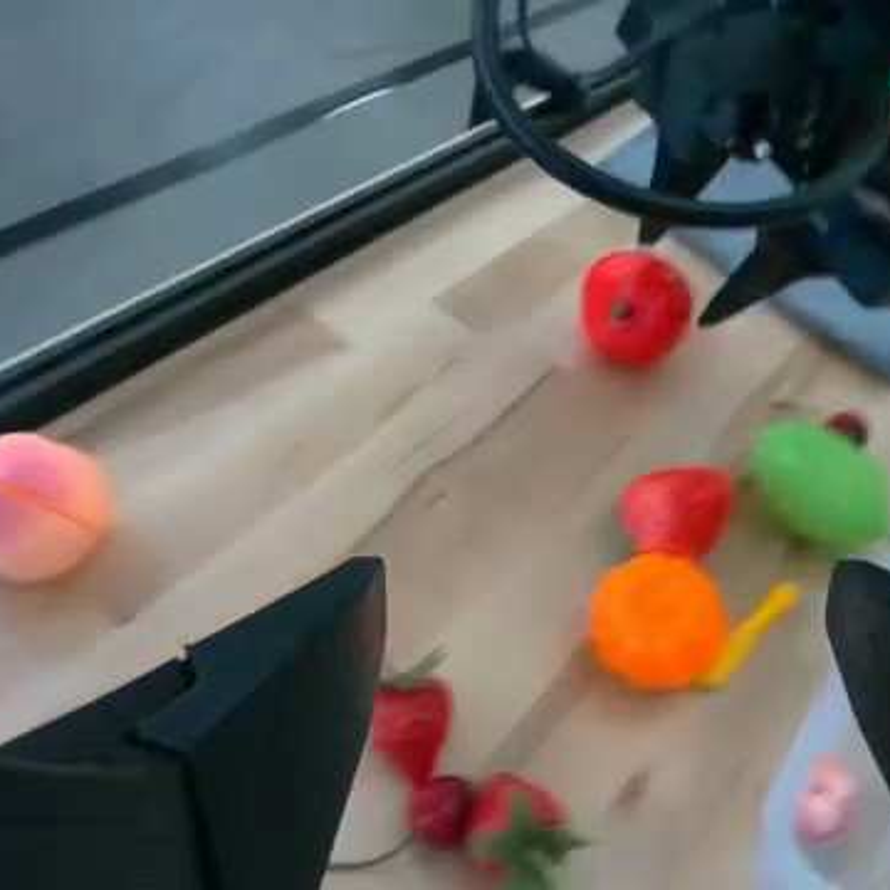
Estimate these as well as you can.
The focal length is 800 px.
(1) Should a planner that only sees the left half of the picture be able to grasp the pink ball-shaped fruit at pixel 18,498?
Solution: yes
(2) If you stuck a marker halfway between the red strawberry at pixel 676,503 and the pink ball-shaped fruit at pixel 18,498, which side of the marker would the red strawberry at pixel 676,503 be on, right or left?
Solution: right
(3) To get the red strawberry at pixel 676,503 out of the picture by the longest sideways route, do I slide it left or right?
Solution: left
